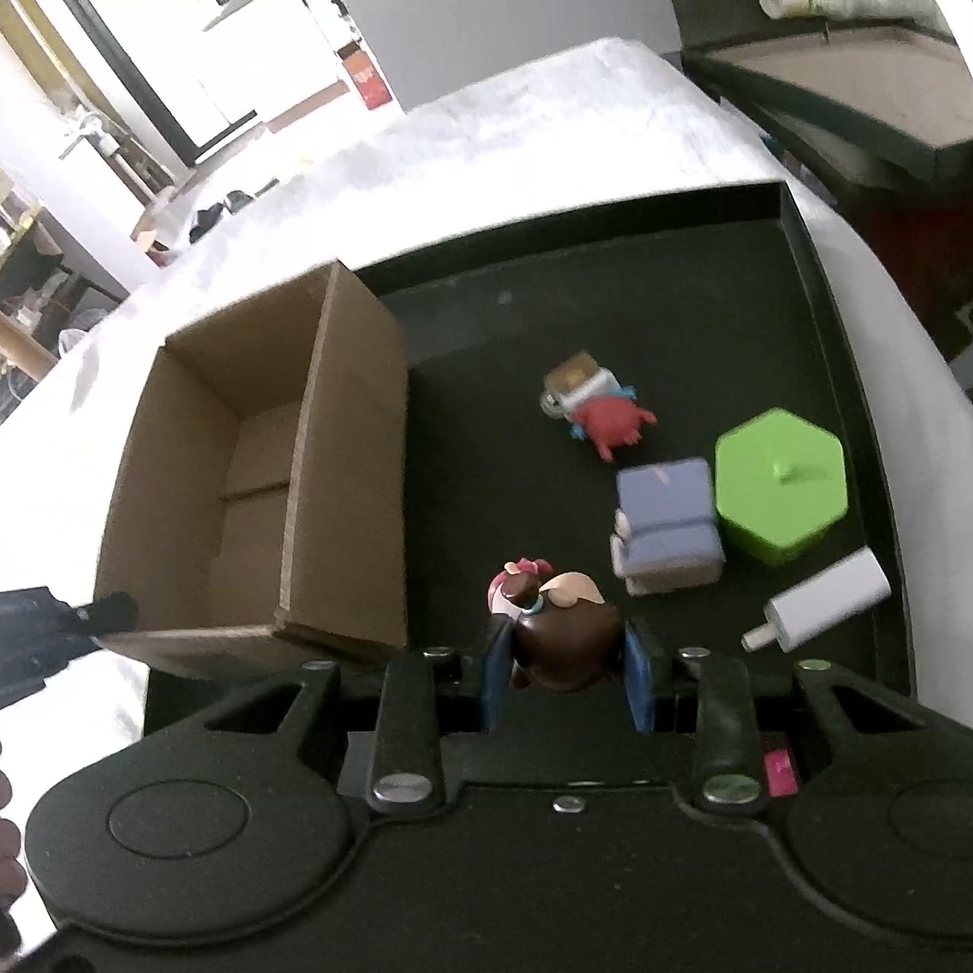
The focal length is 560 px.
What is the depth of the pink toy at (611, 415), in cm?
24.1
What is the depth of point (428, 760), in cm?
6.5
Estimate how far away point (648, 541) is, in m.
0.201
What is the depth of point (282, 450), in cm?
30.6
